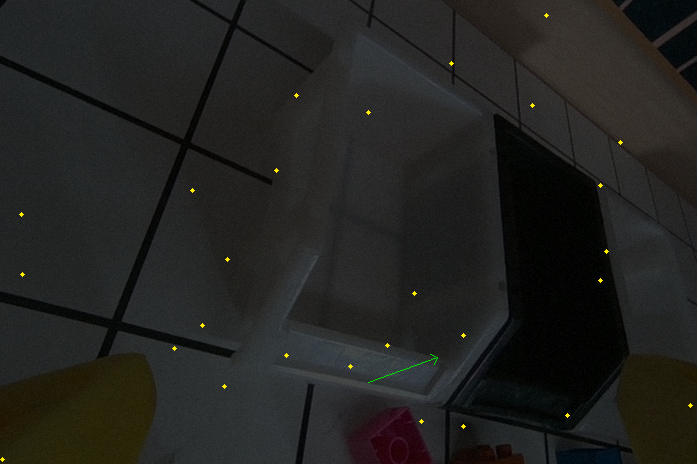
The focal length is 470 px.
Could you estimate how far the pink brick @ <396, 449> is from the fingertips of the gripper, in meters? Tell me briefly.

About 0.18 m straight-line.

